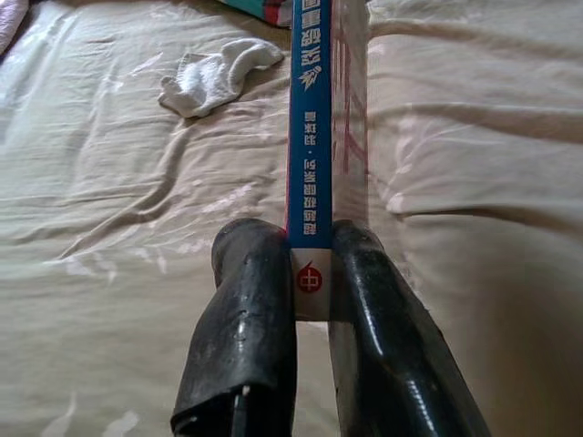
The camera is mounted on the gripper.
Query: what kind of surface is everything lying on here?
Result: it's a wrinkled beige fabric, like a bed sheet.
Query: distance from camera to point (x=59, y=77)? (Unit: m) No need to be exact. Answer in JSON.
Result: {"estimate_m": 0.71}
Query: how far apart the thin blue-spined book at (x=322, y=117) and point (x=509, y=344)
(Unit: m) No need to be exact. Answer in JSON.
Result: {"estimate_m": 0.22}
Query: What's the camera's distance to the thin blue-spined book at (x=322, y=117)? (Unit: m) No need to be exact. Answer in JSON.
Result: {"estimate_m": 0.10}
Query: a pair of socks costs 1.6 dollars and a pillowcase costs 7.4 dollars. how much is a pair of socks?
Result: a pair of socks costs 1.6 dollars.
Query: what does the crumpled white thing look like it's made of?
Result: soft cloth
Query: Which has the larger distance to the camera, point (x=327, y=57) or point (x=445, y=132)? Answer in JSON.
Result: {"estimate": "point (x=445, y=132)"}
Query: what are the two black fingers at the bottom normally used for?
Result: they're used for gripping and picking things up.
